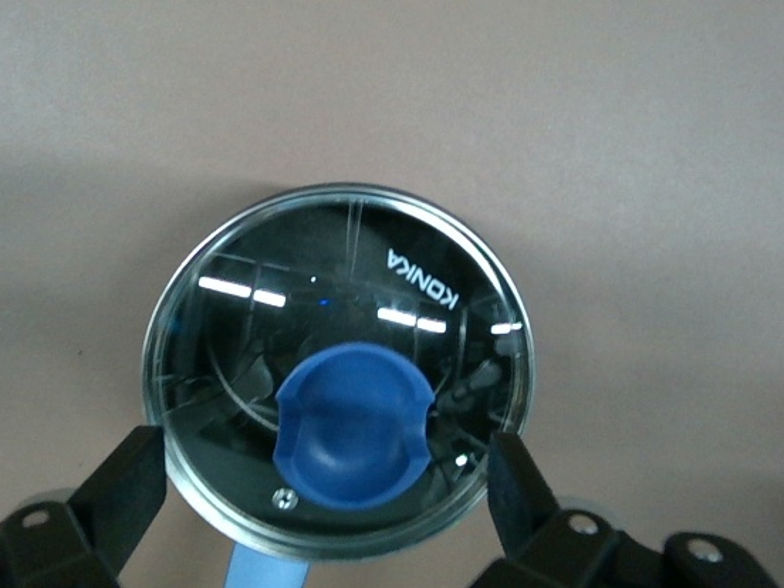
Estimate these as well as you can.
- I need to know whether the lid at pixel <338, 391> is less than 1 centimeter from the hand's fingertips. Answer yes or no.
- No
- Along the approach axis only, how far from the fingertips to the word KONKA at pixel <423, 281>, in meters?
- Around 0.072 meters forward.
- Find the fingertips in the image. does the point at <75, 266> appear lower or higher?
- The point at <75, 266> is higher in the image.
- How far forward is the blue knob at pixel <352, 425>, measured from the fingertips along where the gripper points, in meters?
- The blue knob at pixel <352, 425>: 0.020 meters.
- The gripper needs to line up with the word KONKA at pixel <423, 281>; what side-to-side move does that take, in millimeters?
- 36 millimeters right.
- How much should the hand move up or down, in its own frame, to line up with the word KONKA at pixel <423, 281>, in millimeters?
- It's 45 millimeters up.
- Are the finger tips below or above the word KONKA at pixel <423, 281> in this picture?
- In the picture, the finger tips are below the word KONKA at pixel <423, 281>.
